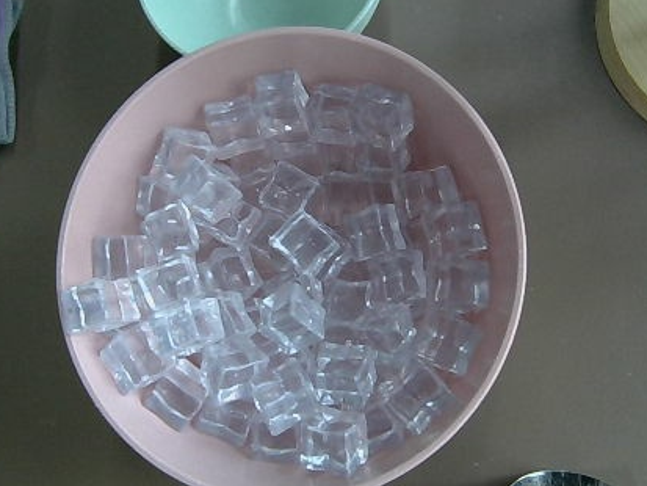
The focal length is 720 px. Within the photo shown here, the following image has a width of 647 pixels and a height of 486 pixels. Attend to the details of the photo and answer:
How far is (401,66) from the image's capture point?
314mm

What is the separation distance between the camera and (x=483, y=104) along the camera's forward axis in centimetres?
39.4

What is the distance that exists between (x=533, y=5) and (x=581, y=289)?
0.520 feet

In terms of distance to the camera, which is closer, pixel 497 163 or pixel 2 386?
pixel 497 163

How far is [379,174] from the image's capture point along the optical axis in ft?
1.164

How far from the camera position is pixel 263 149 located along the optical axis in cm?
35.8

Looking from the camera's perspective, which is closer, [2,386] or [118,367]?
[118,367]

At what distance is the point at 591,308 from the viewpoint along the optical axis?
0.367m

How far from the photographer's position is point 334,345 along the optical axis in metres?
0.331

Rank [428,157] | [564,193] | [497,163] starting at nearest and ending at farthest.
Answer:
[497,163], [428,157], [564,193]

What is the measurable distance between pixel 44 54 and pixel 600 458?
392mm

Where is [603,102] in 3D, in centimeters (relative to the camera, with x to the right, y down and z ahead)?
(15.0, -7.5, 38.1)

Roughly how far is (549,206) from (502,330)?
12.0 centimetres

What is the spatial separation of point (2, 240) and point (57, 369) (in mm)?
85

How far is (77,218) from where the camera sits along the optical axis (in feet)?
1.069

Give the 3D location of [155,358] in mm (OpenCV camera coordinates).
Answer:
(-75, 51, 326)

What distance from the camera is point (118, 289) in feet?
1.064

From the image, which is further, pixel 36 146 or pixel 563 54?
pixel 36 146

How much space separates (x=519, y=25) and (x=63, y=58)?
27.0cm

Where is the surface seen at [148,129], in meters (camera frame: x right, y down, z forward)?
(-0.081, -0.053, 0.342)

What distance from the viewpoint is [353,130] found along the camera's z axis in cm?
34.8

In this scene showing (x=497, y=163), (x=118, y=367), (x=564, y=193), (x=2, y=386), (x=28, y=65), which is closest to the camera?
(x=497, y=163)
